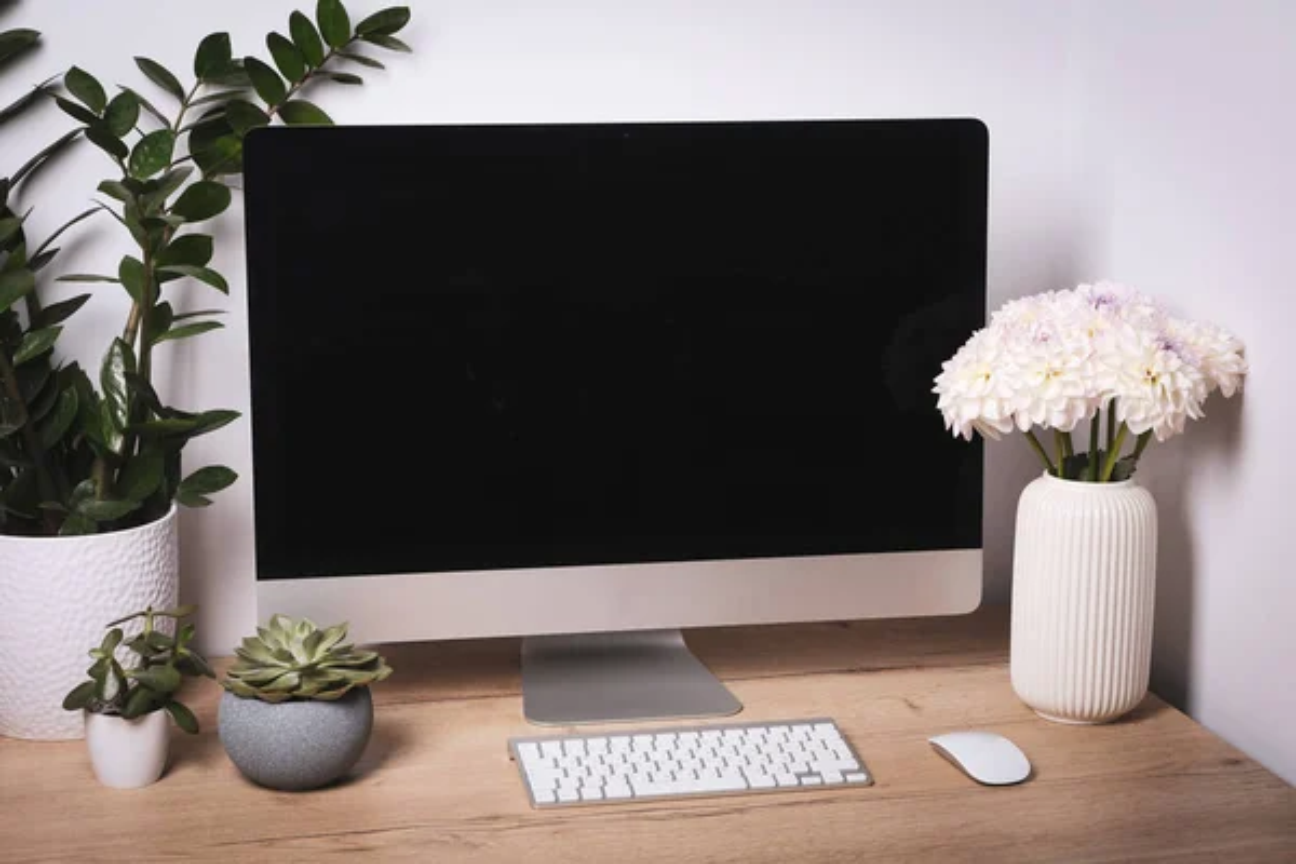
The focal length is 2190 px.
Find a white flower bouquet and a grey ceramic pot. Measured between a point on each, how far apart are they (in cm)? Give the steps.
White flower bouquet: pixel (1087, 376), depth ~ 180.2 cm
Grey ceramic pot: pixel (297, 737), depth ~ 170.2 cm
Gap across the image ~ 69.5 cm
Depth gap = 180.2 - 170.2 = 10.0 cm
Straight-line distance = sqrt(gap across the image**2 + depth gap**2) = sqrt(69.5**2 + 10.0**2) = 70.2 cm
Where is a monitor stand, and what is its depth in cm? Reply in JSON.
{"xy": [618, 679], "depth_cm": 193.2}
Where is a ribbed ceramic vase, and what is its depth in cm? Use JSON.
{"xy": [1083, 599], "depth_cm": 183.7}
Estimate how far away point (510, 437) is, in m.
1.848
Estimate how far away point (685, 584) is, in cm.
189.5
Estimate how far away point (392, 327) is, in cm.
182.3
